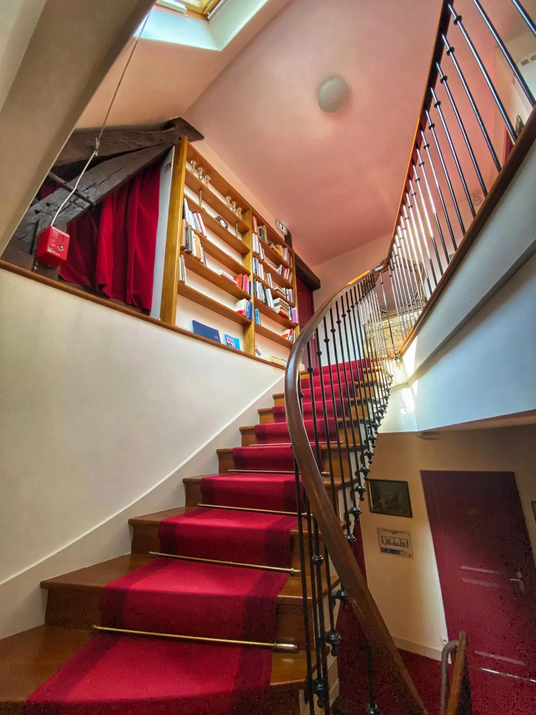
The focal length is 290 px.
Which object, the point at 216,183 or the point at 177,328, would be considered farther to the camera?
the point at 216,183

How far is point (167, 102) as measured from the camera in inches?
107

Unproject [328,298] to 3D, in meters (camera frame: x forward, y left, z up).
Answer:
(1.66, -0.34, 0.33)

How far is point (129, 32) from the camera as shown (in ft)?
2.17

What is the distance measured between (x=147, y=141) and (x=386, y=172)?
2.88m

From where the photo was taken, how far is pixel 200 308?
2.74 m

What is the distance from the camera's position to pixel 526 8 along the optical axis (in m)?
2.10

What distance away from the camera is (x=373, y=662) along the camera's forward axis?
7.18 ft

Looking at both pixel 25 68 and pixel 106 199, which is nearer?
pixel 25 68

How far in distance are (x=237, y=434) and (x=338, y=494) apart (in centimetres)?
114

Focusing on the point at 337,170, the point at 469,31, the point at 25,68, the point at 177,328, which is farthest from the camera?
the point at 337,170

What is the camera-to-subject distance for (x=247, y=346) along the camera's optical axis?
10.1ft

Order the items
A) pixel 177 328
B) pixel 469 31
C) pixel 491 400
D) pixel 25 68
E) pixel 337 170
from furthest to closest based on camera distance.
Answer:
pixel 337 170
pixel 469 31
pixel 177 328
pixel 491 400
pixel 25 68

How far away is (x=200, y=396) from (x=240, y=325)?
1219 mm

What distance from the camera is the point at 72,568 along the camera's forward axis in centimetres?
130

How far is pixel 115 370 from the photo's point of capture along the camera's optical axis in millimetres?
1650

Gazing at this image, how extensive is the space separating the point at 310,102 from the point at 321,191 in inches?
41.6

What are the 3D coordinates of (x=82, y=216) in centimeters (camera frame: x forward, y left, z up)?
(204, 128, 98)

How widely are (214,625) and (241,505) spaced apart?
0.61 metres

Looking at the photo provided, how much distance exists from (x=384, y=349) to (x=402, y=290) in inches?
23.0

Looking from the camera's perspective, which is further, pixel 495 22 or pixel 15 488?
pixel 495 22

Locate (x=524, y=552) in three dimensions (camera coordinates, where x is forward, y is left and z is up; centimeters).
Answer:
(256, -223, -169)

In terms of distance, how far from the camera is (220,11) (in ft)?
8.50
